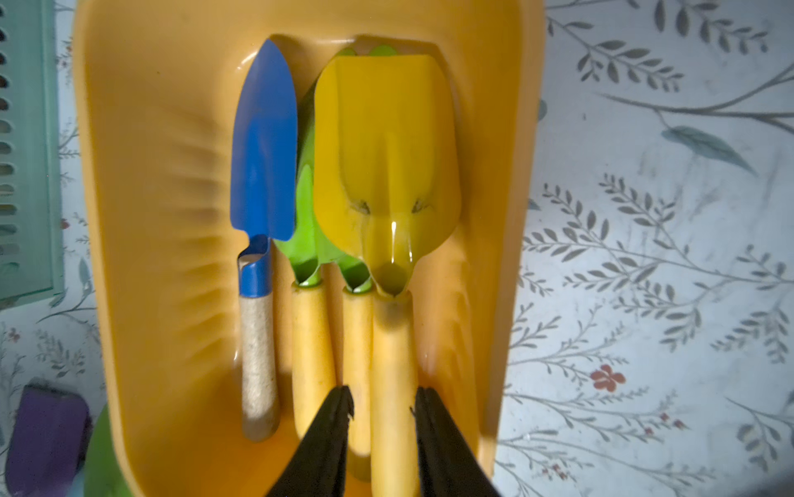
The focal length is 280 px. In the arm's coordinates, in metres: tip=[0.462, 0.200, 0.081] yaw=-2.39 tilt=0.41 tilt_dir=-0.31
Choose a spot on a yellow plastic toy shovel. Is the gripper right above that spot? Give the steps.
Yellow plastic toy shovel: at (387, 189)
Spot straight below the gripper: (395, 373)
Offset right in the picture ~ -0.004 m
Offset up in the picture ~ 0.068 m
Picture right, in the arm's axes = (cos(yaw), sin(yaw)) = (cos(-2.39), sin(-2.39)) = (-0.731, -0.683)
Picture up, in the arm's axes = (-sin(yaw), cos(yaw)) = (0.683, -0.731)
Move = offset right * picture right + offset up * picture up = -0.004 * (-0.731, -0.683) + 0.068 * (0.683, -0.731) = (0.049, -0.047) m
New position = tip + move = (0.462, 0.200) + (0.049, -0.047) = (0.511, 0.153) m
Distance to move = sqrt(0.049**2 + (-0.047)**2) = 0.068 m
Lined up (within 0.02 m)? 0.068 >= 0.02, so no
